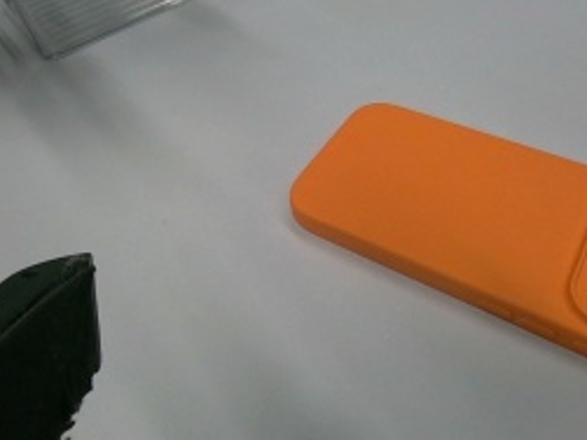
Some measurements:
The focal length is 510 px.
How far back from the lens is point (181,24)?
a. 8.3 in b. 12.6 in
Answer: b
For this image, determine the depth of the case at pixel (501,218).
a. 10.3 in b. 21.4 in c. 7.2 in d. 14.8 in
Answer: c
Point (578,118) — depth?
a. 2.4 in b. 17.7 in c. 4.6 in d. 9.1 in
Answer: d
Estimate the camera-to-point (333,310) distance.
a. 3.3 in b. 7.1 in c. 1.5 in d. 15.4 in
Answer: b
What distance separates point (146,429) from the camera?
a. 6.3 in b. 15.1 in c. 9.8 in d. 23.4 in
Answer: a
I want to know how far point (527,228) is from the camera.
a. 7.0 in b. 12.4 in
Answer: a
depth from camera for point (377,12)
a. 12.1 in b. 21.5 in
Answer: a
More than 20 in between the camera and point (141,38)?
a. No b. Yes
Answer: a
